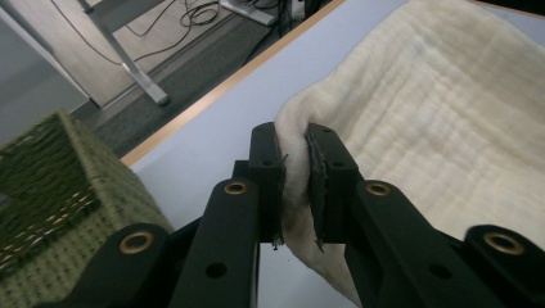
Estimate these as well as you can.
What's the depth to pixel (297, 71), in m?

0.39 m

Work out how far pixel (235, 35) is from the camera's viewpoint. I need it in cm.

165 cm

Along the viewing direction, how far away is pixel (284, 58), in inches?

16 in

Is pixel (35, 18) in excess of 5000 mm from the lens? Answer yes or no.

No

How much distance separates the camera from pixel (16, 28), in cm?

112 cm

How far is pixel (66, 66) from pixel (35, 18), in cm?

94 cm

